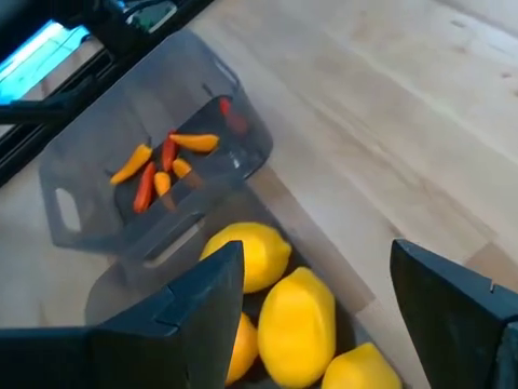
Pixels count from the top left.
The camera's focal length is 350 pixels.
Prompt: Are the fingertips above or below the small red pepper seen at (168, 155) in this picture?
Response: below

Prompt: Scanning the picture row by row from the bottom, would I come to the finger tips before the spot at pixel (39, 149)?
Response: yes

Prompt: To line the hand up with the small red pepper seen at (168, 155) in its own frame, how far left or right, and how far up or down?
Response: left 14.0 centimeters and down 3.4 centimeters

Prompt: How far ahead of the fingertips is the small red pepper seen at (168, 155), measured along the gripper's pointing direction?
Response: approximately 26.4 centimeters

